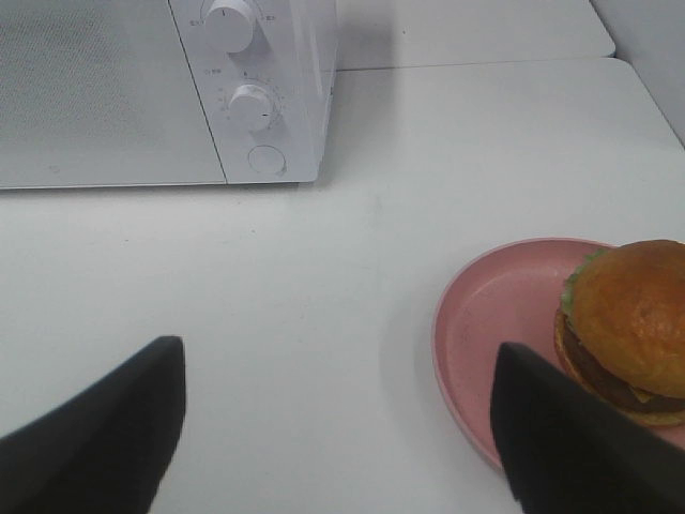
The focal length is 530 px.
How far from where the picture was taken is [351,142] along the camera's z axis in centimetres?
58.4

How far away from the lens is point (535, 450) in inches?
3.97

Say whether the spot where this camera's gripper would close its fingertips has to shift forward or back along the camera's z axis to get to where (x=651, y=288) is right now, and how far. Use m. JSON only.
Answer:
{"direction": "forward", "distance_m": 0.169}

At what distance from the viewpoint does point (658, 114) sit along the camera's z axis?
574 mm

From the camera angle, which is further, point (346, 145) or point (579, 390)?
point (346, 145)

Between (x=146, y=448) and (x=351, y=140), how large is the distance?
51.4 centimetres

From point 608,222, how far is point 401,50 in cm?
36.4

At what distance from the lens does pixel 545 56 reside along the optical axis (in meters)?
0.667

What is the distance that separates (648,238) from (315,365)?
30.1cm

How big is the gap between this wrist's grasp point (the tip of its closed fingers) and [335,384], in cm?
27.9

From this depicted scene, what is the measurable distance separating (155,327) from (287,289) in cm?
11.0

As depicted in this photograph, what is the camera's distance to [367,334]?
415 mm

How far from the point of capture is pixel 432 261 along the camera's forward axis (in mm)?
459

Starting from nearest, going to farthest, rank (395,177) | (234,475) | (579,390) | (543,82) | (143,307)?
(579,390) < (234,475) < (143,307) < (395,177) < (543,82)

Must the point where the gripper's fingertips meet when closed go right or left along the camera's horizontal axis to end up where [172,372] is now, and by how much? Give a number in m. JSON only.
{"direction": "left", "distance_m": 0.034}

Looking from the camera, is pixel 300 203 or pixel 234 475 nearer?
pixel 234 475

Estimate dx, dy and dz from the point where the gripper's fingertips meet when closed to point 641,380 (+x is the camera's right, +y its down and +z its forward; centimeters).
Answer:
(15.7, 4.4, 16.5)

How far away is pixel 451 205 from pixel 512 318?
0.137 meters

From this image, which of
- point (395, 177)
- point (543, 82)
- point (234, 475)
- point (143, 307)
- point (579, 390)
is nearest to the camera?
point (579, 390)

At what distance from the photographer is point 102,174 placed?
52.6cm

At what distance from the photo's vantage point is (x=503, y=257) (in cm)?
42.8

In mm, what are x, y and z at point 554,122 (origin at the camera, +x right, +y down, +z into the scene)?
(226, -123, 578)

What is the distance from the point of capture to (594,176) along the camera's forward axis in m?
0.516

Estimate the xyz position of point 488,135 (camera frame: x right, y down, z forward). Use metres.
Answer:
(0.154, -0.109, 0.573)

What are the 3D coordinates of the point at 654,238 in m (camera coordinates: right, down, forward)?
(0.263, 0.001, 0.458)

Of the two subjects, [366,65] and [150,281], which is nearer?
[150,281]

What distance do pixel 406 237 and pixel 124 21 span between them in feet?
0.940
